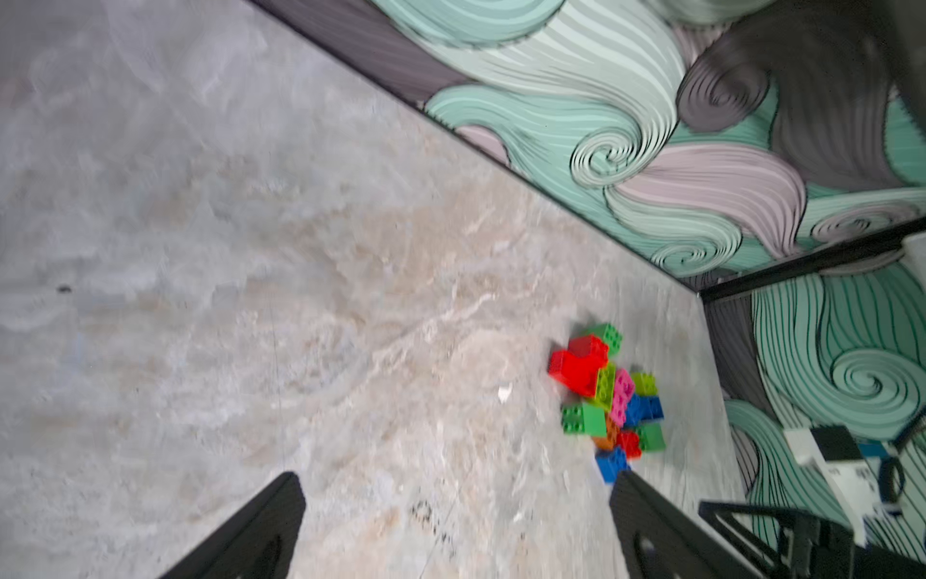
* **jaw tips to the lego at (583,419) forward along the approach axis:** 21.7 cm.
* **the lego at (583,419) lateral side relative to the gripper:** Right.
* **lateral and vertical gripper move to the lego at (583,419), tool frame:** 14.9 cm right, 20.5 cm down.
